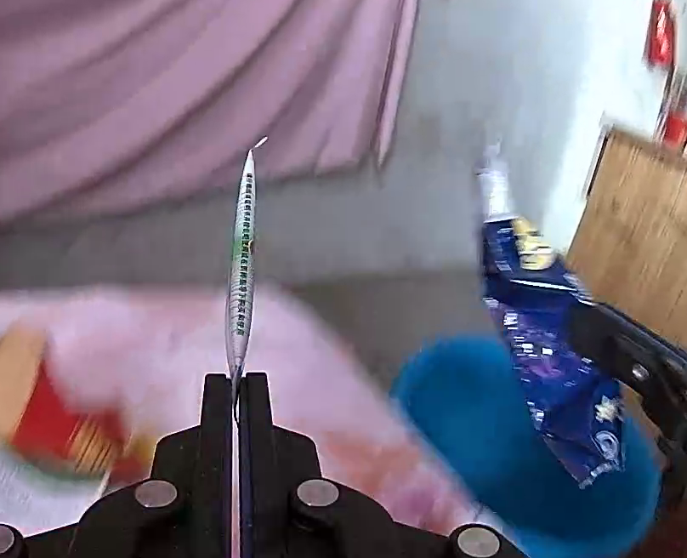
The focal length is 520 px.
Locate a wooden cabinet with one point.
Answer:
[684,244]

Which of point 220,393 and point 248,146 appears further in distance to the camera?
point 248,146

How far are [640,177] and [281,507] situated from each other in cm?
93.0

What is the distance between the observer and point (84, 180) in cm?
95.2

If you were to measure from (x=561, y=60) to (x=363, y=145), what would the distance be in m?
1.135

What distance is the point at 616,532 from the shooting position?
35.9 cm

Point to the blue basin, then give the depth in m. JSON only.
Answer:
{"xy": [497, 432], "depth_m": 0.550}

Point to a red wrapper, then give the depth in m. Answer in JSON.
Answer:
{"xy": [47, 415], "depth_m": 0.175}

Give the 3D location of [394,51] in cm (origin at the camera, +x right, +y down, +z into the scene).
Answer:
(15.4, -58.0, 126.4)

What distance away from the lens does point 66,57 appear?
828mm

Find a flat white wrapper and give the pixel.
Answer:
[244,261]

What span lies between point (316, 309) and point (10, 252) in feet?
2.674

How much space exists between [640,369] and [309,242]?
137.0 centimetres

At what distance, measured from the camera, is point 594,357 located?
17.6 centimetres

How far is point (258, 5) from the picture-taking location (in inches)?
39.58

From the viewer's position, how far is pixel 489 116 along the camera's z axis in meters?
1.736

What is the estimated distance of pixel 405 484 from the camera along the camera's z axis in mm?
264

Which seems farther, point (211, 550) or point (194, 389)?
point (194, 389)

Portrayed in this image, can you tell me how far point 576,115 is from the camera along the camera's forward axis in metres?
2.118

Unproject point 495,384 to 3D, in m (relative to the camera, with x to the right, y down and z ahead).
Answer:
(0.165, 0.111, 0.537)

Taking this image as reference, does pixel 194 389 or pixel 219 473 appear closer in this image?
pixel 219 473
